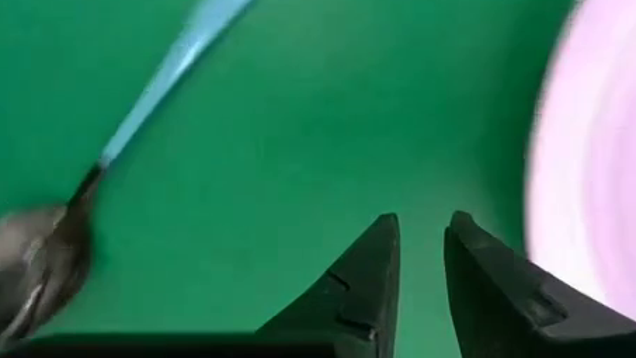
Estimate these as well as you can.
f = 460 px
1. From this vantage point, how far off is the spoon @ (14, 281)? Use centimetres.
16.5
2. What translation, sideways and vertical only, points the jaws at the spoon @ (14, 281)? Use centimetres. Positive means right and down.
(-14.7, 4.4)
